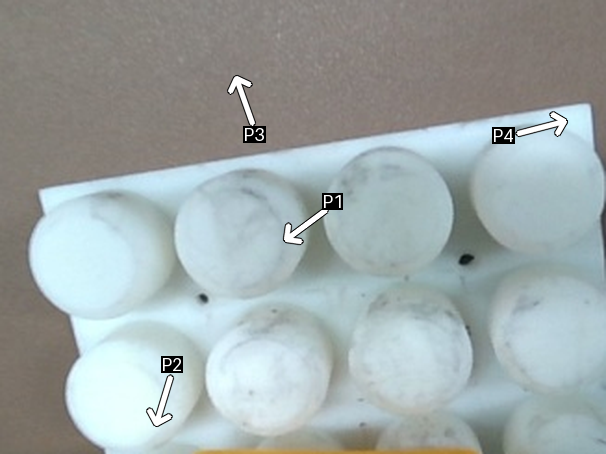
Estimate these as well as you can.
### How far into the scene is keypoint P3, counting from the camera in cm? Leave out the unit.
17.1

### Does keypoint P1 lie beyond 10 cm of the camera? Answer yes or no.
Yes

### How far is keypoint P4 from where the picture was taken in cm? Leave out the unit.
16.1

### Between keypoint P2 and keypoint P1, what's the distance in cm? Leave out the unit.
5.2

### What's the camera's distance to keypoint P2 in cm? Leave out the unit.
16.5

